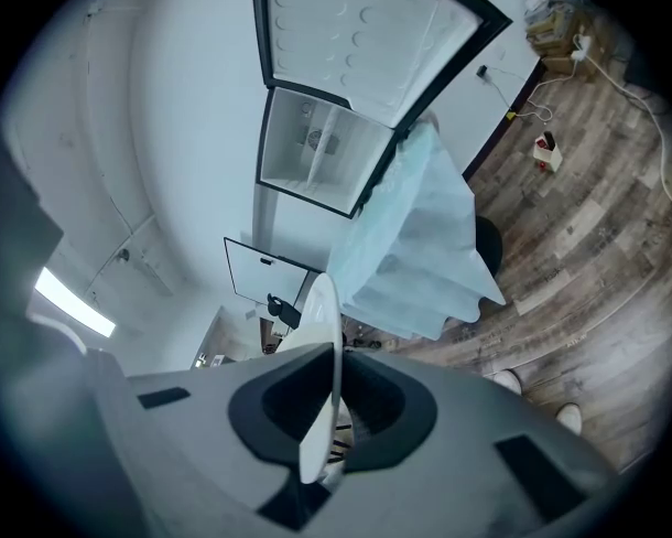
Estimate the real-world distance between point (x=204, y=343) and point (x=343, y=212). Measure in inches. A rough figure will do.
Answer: Approx. 129 in
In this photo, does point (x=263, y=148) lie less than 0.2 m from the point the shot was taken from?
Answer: No
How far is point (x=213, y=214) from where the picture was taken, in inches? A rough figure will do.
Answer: Approx. 54 in
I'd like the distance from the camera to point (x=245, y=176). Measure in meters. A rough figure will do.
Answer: Approx. 1.06 m
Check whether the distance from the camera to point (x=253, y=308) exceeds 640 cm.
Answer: No
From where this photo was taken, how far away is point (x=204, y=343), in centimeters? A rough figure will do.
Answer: Approx. 237 cm
